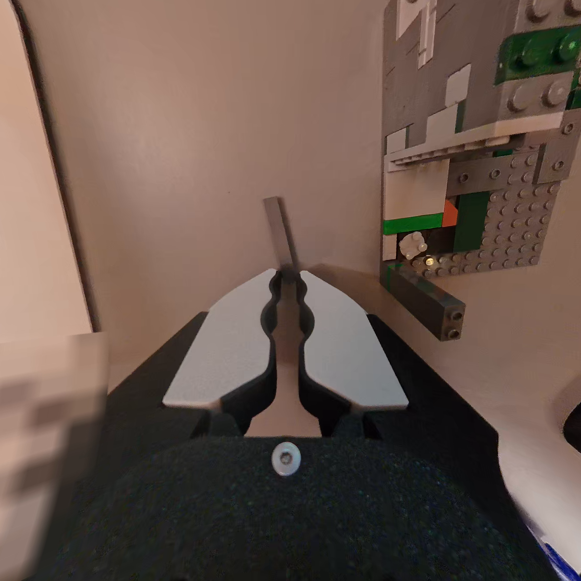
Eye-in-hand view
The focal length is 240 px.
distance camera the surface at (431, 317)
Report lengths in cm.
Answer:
10.1 centimeters
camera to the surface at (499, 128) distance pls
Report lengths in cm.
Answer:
6.0 centimeters
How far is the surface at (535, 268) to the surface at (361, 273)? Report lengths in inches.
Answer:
4.4 inches
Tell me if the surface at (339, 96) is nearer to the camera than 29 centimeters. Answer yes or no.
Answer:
yes
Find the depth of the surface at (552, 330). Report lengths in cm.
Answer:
17.4 centimeters
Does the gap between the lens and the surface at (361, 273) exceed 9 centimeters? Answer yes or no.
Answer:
yes
